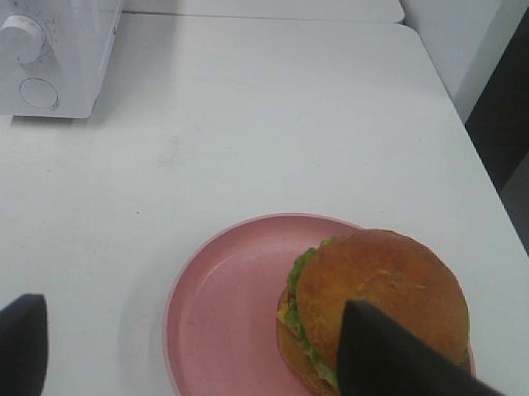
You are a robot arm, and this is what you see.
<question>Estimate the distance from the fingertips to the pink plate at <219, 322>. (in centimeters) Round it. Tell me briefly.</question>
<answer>That's about 27 cm.</answer>
